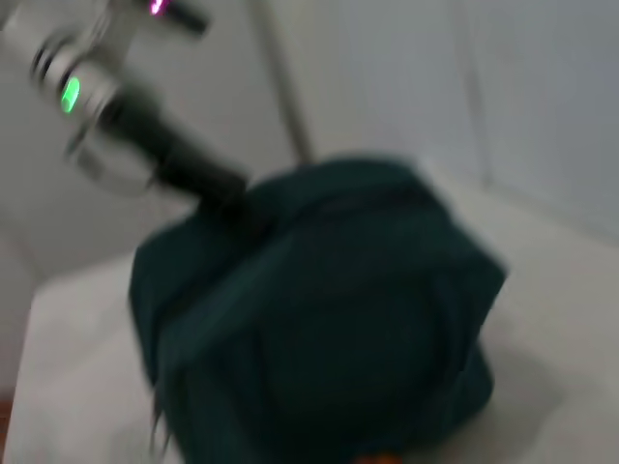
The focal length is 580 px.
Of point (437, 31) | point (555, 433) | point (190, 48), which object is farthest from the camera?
point (190, 48)

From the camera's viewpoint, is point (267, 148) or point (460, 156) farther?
point (267, 148)

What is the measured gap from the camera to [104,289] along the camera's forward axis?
738 mm

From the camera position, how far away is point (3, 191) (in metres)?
1.475

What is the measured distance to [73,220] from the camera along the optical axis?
1.564m

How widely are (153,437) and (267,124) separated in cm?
116.5

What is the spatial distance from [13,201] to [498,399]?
1400mm

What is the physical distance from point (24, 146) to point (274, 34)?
2.209ft

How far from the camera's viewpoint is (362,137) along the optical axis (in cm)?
103.0

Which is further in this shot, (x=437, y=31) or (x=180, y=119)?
(x=180, y=119)

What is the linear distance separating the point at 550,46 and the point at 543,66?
2.2 cm

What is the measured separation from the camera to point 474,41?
603 mm

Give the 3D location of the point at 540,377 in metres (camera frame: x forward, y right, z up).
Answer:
(0.449, 0.170, -0.110)

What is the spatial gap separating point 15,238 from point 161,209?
0.368m

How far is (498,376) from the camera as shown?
1.504 feet

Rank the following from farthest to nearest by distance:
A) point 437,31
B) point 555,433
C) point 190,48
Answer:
point 190,48, point 437,31, point 555,433

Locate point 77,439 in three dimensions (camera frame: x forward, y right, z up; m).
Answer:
(0.503, -0.202, -0.175)

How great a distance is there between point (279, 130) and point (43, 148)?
59.2cm

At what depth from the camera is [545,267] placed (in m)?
0.573

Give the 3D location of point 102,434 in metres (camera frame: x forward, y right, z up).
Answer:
(0.503, -0.182, -0.171)

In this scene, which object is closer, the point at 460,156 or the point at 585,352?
the point at 585,352

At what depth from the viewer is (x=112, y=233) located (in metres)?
1.620

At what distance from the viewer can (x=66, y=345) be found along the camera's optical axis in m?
0.637
